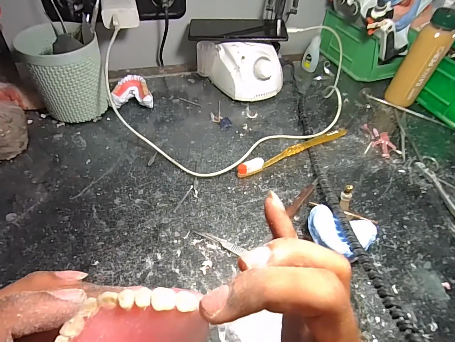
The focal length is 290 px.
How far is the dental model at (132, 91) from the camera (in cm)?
46.0
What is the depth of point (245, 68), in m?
0.45
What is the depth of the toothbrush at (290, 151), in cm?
41.3
